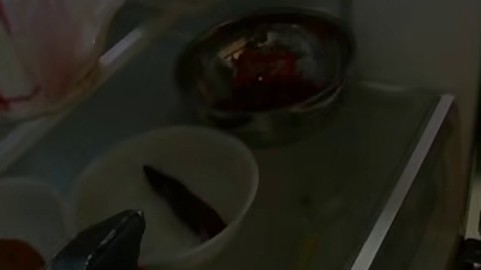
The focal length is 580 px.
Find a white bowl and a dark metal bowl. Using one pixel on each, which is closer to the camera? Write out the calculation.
White bowl: pixel (108, 185), depth ~ 50.9 cm
Dark metal bowl: pixel (319, 44), depth ~ 58.5 cm
Depths: 50.9 < 58.5
Closer to the camera: white bowl
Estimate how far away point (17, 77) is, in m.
0.267
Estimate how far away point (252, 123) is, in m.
0.523
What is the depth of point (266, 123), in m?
0.525
